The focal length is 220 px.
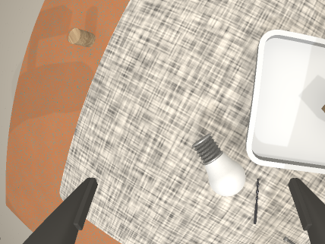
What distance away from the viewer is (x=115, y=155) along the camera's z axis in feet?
1.012

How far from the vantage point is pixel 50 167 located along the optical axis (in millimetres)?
361

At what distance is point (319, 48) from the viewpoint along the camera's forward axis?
0.662ft

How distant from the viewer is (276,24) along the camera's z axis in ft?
0.716

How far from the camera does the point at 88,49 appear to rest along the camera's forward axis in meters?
0.302

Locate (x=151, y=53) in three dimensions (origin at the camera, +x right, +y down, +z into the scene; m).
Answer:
(-0.015, -0.086, 0.272)

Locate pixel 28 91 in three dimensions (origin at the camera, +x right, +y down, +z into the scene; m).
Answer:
(-0.245, -0.058, 0.356)

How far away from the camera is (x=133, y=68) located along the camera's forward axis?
0.282 m

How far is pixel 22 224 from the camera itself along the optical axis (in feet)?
6.527

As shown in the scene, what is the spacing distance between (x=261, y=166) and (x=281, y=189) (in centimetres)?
4.2

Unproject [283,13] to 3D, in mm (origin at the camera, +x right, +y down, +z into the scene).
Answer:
(136, -131, 213)

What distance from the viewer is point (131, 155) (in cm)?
30.1

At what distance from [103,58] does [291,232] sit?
35.4 cm

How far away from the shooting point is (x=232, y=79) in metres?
0.244
